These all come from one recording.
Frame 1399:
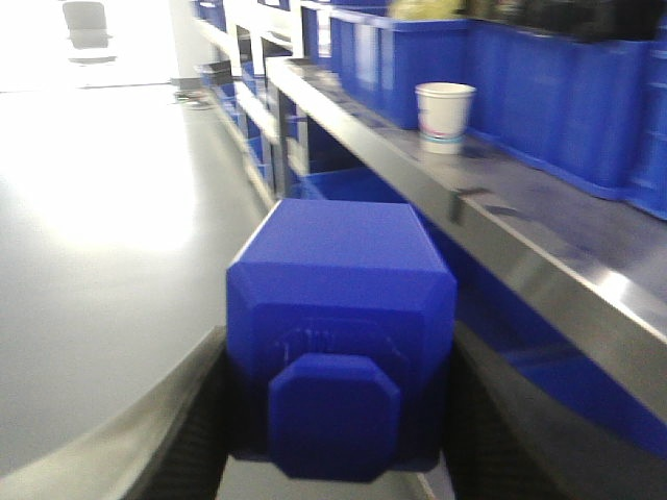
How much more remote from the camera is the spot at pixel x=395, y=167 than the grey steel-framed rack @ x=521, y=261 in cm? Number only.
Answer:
25.8
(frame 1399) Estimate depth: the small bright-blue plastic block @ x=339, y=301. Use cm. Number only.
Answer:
10.4
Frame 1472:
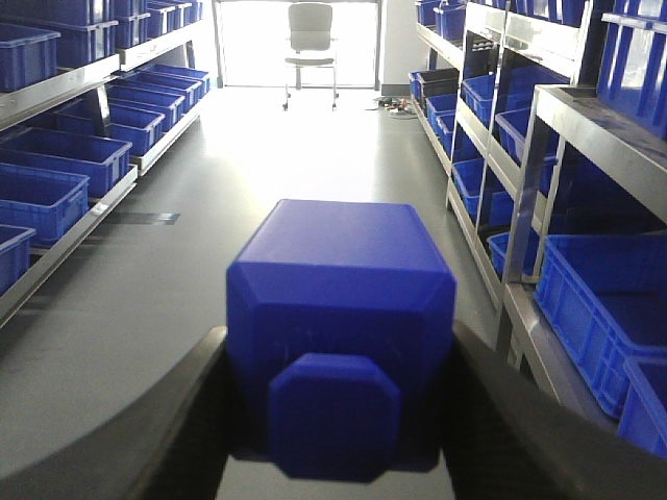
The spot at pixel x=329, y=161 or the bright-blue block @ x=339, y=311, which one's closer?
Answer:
bright-blue block @ x=339, y=311
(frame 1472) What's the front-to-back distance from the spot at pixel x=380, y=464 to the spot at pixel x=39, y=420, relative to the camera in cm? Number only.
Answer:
131.9
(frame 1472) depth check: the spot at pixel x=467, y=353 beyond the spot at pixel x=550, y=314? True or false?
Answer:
false
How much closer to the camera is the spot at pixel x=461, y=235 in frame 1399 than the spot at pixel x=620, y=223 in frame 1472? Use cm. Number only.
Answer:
73.9
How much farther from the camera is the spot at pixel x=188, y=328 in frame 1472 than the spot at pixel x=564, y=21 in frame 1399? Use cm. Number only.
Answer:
117.6
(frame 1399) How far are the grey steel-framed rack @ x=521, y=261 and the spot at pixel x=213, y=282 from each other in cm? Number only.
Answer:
175.1
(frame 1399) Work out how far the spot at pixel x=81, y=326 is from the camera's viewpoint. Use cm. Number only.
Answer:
186.3
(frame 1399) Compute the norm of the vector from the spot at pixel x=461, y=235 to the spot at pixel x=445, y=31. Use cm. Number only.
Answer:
41.5
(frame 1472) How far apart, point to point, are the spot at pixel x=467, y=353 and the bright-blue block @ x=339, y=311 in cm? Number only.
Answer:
2.9
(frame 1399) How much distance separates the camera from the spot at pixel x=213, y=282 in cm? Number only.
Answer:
210.9
